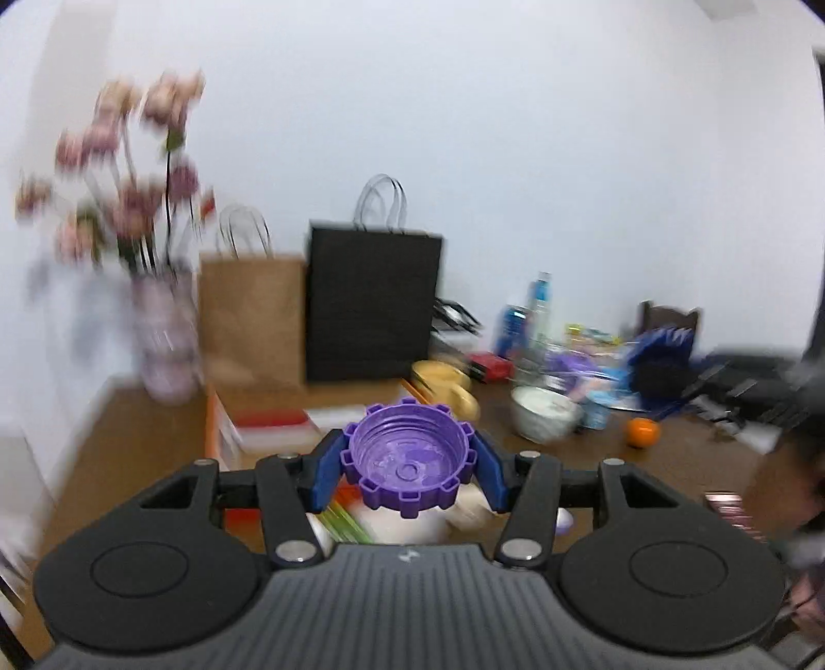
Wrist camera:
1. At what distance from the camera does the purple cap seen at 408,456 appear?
I'd say 14.7cm.
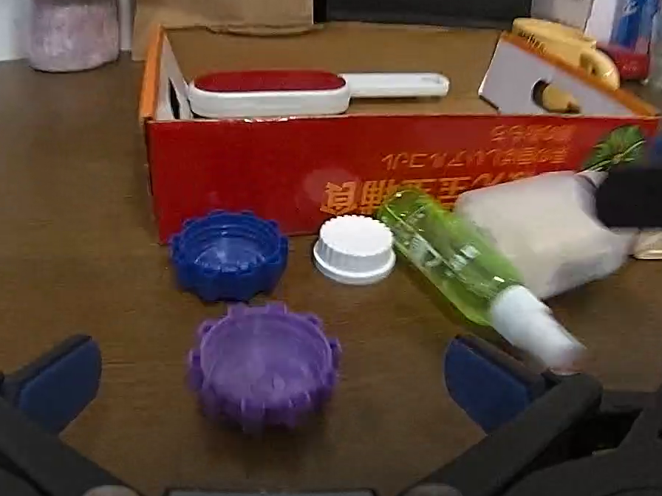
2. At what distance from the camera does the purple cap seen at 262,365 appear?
I'd say 14.9cm.
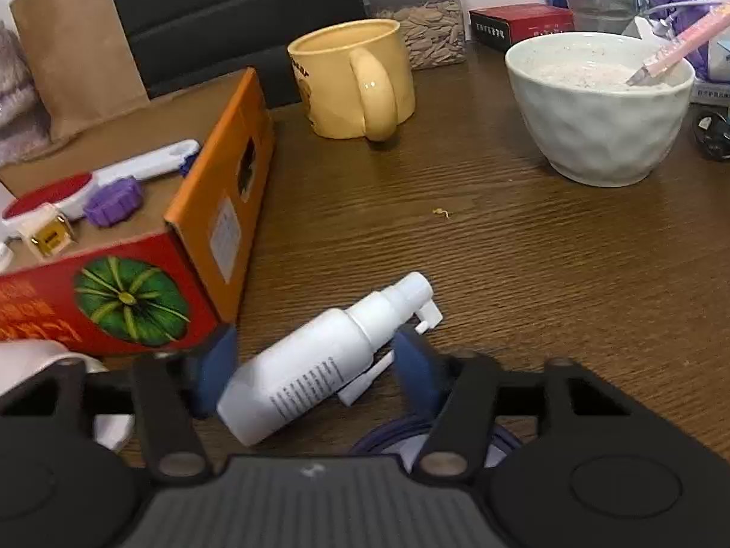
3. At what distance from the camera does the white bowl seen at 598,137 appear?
I'd say 18.8cm.
